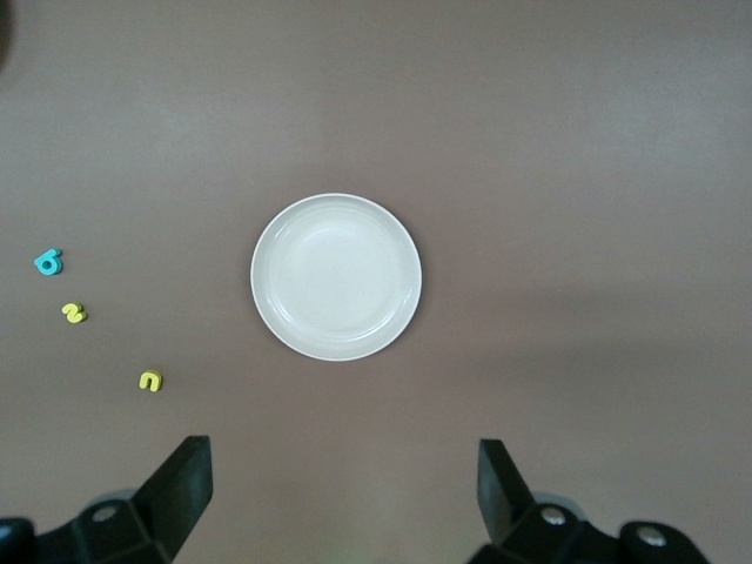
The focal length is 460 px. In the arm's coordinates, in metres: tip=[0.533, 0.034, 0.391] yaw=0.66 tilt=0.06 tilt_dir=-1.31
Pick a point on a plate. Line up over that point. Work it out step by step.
Plate: at (335, 264)
Going straight down, the gripper lands at: (374, 278)
Offset right in the picture ≈ -0.046 m
Offset up in the picture ≈ 0.017 m
Picture right, in the arm's axes = (cos(yaw), sin(yaw)) = (cos(0.66), sin(0.66)) = (0.790, 0.613)
Picture up, in the arm's axes = (-sin(yaw), cos(yaw)) = (-0.613, 0.790)
Move = offset right * picture right + offset up * picture up = -0.046 * (0.790, 0.613) + 0.017 * (-0.613, 0.790) = (-0.047, -0.015) m
Goal = tip + move = (0.533, 0.034) + (-0.047, -0.015) = (0.486, 0.019) m
Length of the move = sqrt((-0.047)^2 + (-0.015)^2) = 0.049 m
Lined up before moving (within 0.02 m)? 0.049 >= 0.02, so no
